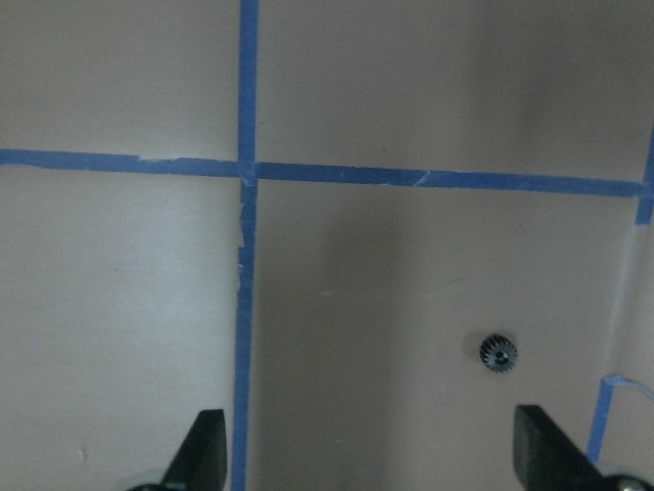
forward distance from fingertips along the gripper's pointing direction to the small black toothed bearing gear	14.0 centimetres
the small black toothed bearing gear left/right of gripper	right
